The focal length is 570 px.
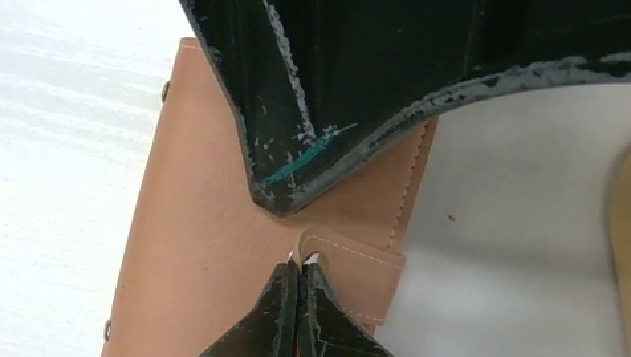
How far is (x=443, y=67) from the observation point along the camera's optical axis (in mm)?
91

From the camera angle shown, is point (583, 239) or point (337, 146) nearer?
point (337, 146)

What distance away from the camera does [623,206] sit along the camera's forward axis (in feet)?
0.573

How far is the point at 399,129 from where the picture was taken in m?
0.097

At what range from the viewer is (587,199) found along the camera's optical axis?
18.7cm

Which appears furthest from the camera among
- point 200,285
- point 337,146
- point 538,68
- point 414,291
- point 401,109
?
point 414,291

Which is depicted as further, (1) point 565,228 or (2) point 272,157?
(1) point 565,228

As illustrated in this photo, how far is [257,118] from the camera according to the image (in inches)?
5.25

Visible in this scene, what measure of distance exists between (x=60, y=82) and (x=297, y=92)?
3.81 inches

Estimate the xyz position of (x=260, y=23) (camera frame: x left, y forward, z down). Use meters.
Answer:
(0.011, 0.117, -0.031)

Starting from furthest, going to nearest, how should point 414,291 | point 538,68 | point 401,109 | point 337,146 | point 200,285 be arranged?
point 414,291 → point 200,285 → point 337,146 → point 401,109 → point 538,68

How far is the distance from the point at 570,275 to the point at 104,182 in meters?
0.153

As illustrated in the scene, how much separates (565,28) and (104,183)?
0.145 meters

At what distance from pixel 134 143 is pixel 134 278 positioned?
0.042 m

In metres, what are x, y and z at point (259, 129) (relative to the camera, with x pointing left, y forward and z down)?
(0.013, 0.135, -0.011)

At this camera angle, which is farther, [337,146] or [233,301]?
[233,301]

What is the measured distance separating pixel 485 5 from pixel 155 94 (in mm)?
124

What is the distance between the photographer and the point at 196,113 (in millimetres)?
161

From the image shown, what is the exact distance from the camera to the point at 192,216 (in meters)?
0.161

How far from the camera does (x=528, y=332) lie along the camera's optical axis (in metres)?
0.187

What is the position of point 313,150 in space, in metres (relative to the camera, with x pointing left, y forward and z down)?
(0.000, 0.126, -0.006)

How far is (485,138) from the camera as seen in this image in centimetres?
18.5
